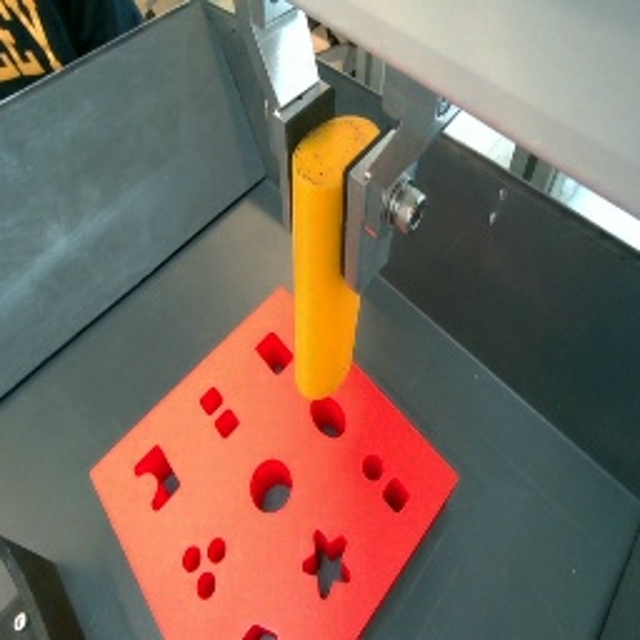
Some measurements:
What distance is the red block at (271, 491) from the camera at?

Roughly 36.7cm.

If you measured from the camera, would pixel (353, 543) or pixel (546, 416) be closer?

Pixel (353, 543).

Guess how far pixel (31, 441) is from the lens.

Roughly 41.1cm.

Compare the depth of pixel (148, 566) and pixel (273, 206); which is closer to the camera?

Pixel (148, 566).

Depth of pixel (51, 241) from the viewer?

Roughly 45.4cm.

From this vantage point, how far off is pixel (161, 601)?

Roughly 29.3cm.

